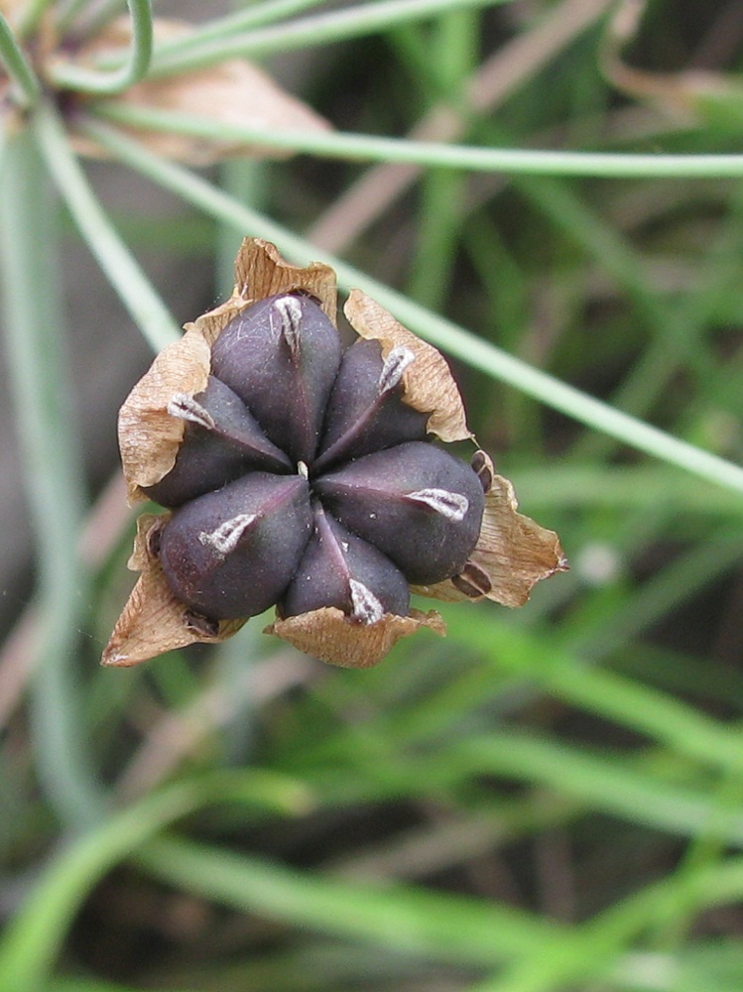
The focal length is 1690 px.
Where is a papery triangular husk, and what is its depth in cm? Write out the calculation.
Location: (202, 99)
Endpoints: (75, 62), (327, 129)
Size in pixels = sqrt((327 - 75)^2 + (129 - 62)^2) = 261 px
Real size ≈ 1.8 cm
Distance = focal length * real size / size in pixels = 1690 * 1.8 / 261 = 11.7 cm
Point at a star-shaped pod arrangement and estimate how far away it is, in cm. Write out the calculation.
Location: (309, 481)
Endpoints: (135, 386), (528, 596)
Size in pixels = sqrt((528 - 135)^2 + (596 - 386)^2) = 446 px
Real size ≈ 2.0 cm
Distance = focal length * real size / size in pixels = 1690 * 2.0 / 446 = 7.6 cm
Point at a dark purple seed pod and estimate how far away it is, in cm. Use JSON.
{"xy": [281, 368], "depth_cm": 7.5}
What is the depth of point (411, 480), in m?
0.075
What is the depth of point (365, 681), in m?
0.156
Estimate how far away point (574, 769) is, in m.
0.136
